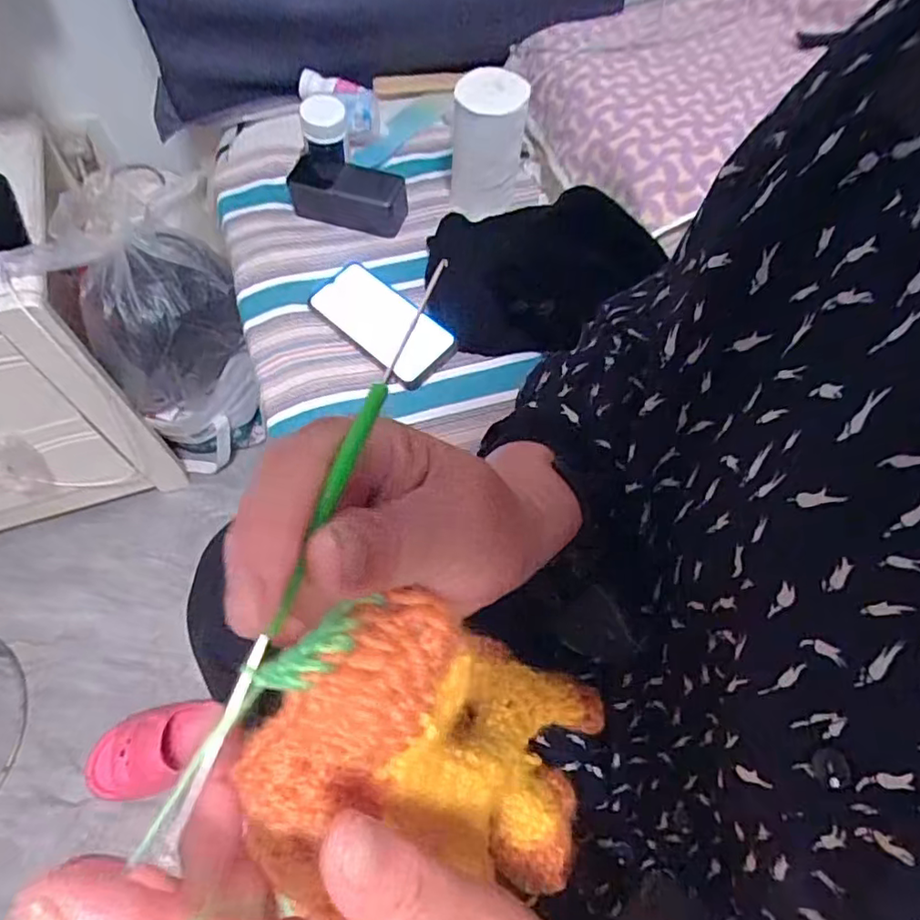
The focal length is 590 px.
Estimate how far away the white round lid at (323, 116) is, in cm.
72.4
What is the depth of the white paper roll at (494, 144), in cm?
70.9
